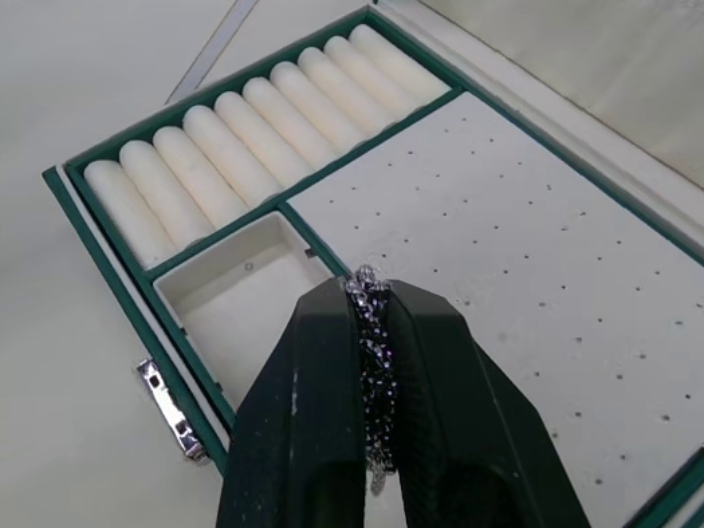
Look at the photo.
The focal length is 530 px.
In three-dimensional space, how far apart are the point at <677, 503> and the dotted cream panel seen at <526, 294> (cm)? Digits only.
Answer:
6.2
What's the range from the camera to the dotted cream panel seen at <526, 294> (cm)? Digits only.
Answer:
15.7
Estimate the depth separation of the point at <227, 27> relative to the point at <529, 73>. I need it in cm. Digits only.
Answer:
8.6
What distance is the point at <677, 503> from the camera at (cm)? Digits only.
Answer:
13.2
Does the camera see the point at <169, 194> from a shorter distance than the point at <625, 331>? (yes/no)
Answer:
no
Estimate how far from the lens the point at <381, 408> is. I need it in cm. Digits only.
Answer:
7.7
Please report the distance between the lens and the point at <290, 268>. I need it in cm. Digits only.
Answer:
18.2
